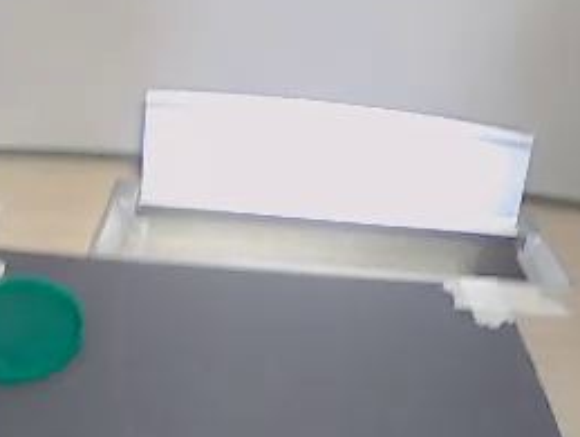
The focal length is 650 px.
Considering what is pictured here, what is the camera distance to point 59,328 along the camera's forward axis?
1.084ft

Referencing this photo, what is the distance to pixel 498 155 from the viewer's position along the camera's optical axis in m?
0.488

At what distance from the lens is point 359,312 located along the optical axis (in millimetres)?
380

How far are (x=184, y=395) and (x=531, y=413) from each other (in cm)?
18.9

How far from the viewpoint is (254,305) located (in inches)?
14.77

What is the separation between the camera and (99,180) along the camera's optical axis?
19.45 inches

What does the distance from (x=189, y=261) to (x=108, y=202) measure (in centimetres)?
7.9

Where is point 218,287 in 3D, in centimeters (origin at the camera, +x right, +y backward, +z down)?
(-4.3, -38.5, 4.2)

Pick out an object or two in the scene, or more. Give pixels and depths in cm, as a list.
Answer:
- green lid (16, 332): 32.2 cm

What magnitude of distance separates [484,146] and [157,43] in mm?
265

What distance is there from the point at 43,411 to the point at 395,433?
6.87 inches

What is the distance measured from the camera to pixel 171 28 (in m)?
0.449

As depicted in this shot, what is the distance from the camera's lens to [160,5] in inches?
17.29

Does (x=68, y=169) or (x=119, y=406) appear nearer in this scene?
(x=119, y=406)

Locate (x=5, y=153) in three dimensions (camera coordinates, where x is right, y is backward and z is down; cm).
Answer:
(-25.4, -51.9, -6.1)

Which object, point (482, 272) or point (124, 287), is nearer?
point (124, 287)

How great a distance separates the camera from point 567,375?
13.73 inches
